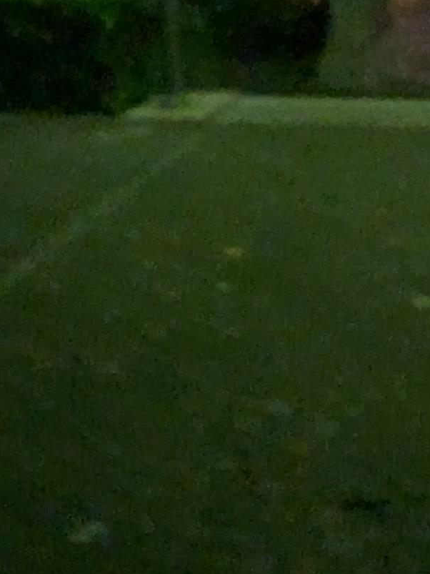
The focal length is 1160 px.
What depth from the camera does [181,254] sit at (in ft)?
14.4

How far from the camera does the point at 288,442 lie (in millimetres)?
3000

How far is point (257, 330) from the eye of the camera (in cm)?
370

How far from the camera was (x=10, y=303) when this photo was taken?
3996mm

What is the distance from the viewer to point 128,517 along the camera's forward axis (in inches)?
106

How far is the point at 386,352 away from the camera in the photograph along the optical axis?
351cm

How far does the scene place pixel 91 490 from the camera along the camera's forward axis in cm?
282

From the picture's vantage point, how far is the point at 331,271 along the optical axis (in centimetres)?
417
